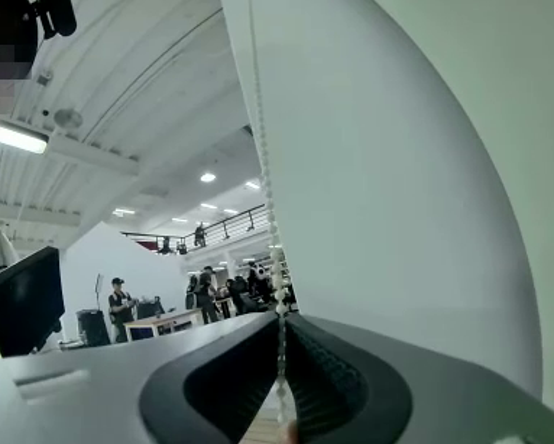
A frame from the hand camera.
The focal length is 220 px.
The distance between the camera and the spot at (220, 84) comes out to 4.9 ft.
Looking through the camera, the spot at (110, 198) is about 7.3 ft away.
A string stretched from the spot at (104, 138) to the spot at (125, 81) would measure 2.2 ft.
